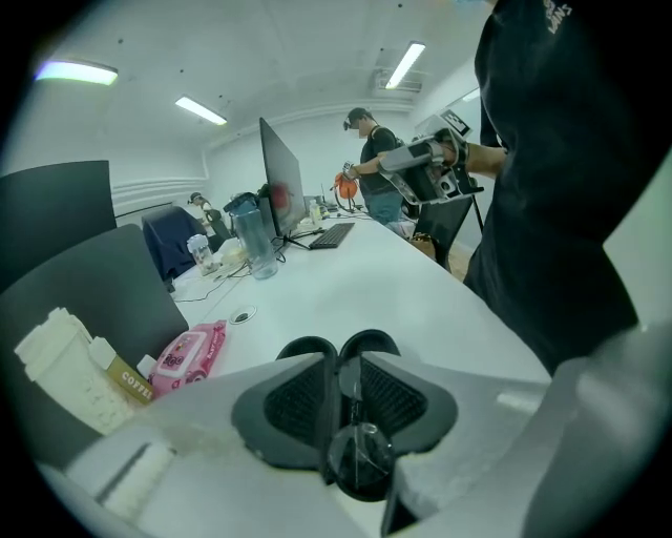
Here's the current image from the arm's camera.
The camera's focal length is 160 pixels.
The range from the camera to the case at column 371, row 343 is 18.8 centimetres.
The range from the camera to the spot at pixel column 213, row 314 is 32.2 centimetres.
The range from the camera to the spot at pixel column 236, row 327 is 27.5 centimetres.
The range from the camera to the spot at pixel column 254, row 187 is 273.9 centimetres.
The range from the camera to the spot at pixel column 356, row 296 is 31.9 centimetres.
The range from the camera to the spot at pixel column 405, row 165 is 20.1 centimetres.
